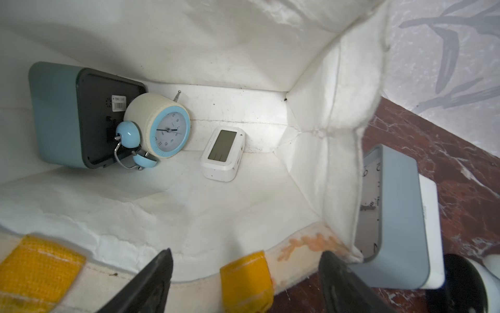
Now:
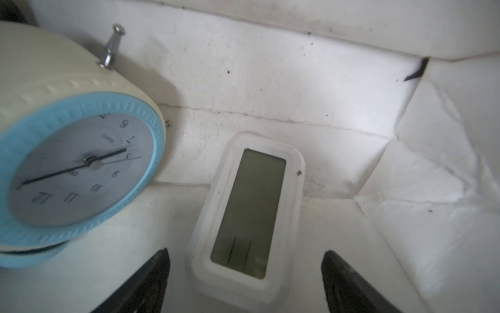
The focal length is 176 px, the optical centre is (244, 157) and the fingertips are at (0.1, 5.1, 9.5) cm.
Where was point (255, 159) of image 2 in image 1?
[225, 132]
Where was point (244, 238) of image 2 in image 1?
[219, 153]
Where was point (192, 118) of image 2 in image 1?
[200, 124]
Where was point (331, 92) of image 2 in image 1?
[256, 108]
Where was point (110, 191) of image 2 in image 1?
[173, 144]
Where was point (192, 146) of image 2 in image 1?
[200, 136]
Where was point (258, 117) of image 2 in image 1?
[228, 121]
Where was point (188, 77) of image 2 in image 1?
[198, 107]
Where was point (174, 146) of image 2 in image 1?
[192, 136]
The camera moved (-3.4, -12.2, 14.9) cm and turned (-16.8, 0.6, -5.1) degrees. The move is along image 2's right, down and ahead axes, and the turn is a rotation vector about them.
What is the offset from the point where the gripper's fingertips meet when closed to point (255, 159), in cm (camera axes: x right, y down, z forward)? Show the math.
In image 1: (225, 132)
Lens distortion: small
Without the rotation = (225, 132) rotated by (16.8, -0.6, 5.1) degrees = (226, 73)
Parallax in y = 73 - 159 = -86 px
Pixels from centre = 73 - 157 = -84 px
Depth = (focal length * move down - pixels from centre * move ahead) / parallax = (176 * (-12.2) - (-84) * 14.9) / (-86) = (-2147.2 - (-1251.6)) / (-86) = -895.6 / (-86) = 10.4 cm
Right of the camera = (x - centre x) * depth / focal length = (255 - 244) * 10.4 / 176 = 0.7 cm
Down from the camera = (y - centre y) * depth / focal length = (159 - 157) * 10.4 / 176 = 0.1 cm
From the fingertips = (right, down, depth) - fingertips = (0.7, 0.1, 10.4) - (0.1, 5.1, 9.5) = (0.6, -5.0, 0.9) cm
Between the fingers? no
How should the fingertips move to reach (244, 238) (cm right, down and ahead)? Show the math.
In image 1: (219, 153)
Lens distortion: small
Without the rotation = (219, 153) rotated by (16.8, -0.6, 5.1) degrees = (219, 97)
Parallax in y = 97 - 238 = -141 px
Pixels from centre = 97 - 157 = -60 px
Depth = (focal length * move down - pixels from centre * move ahead) / parallax = (176 * (-12.2) - (-60) * 14.9) / (-141) = (-2147.2 - (-894)) / (-141) = -1253.2 / (-141) = 8.9 cm
Right of the camera: about 0.0 cm
Down from the camera: about 3.8 cm
From the fingertips = (right, down, depth) - fingertips = (0.0, 3.8, 8.9) - (0.1, 5.1, 9.5) = (-0.1, -1.3, -0.6) cm
Between the fingers? maybe
